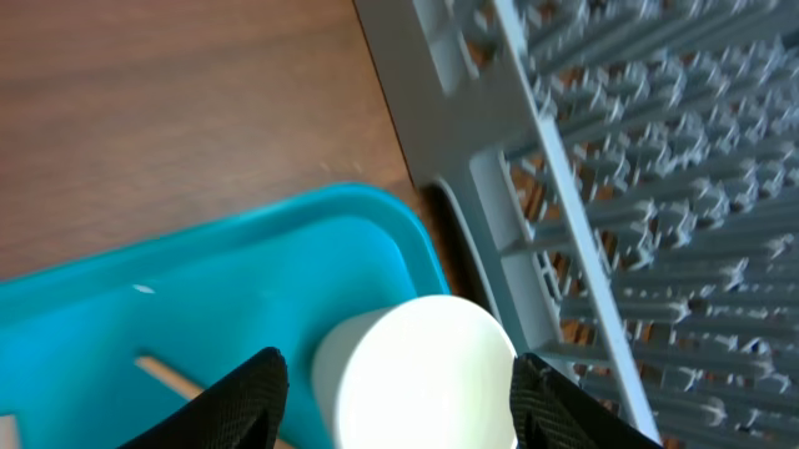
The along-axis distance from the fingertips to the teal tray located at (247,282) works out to 102 millimeters.
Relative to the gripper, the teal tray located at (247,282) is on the left.
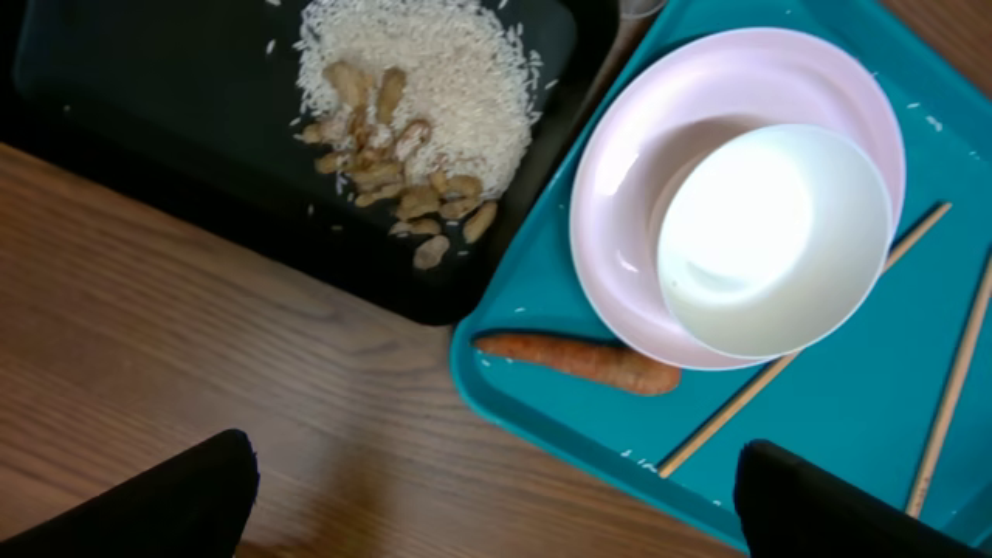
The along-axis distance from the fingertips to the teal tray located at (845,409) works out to 197 millimeters.
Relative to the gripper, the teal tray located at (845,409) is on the right.
